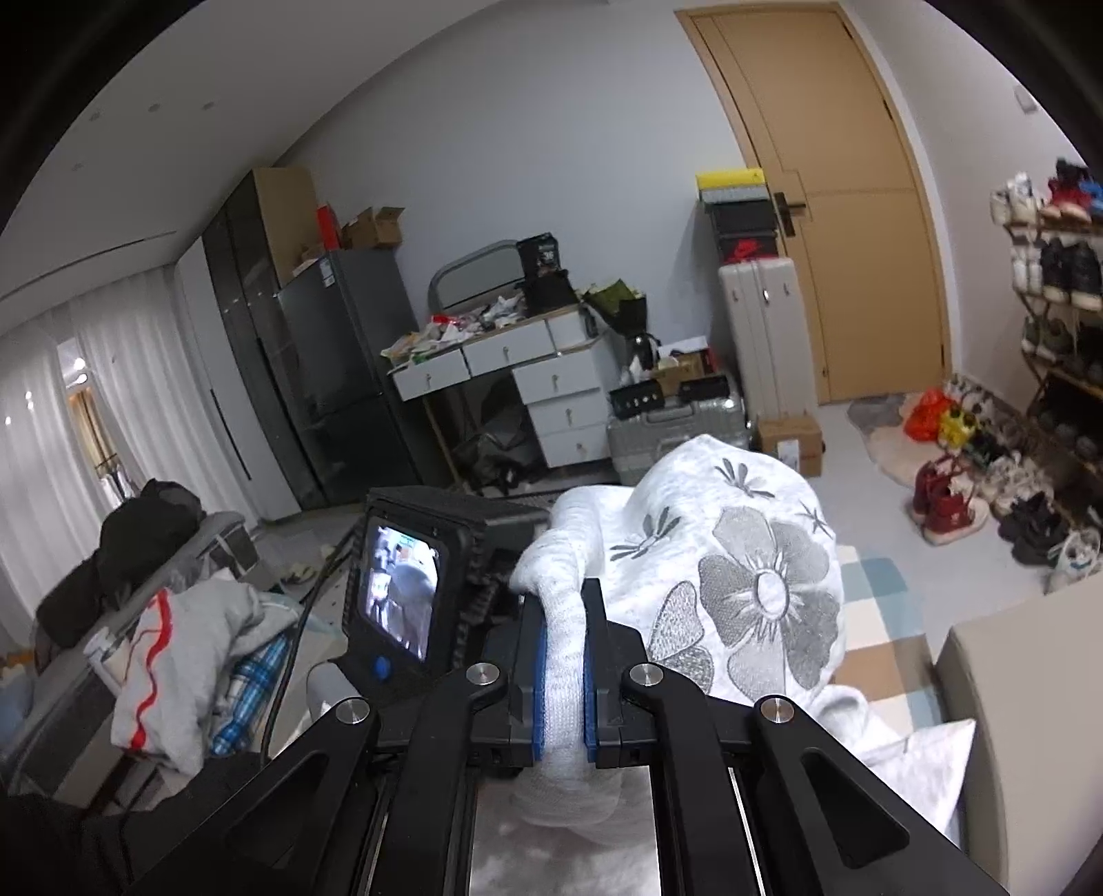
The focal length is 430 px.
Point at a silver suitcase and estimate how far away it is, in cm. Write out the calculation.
Pixel: (641, 440)
Opposite edges: (611, 456), (744, 412)
Apparent size = √((744 - 611)² + (456 - 412)²) = 140 px
Physical size ≈ 44.6 cm
Depth = focal length · physical size / apparent size = 430 · 44.6 / 140 = 137.0 cm
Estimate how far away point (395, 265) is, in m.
1.855
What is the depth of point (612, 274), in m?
1.679
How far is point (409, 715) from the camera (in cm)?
6.6
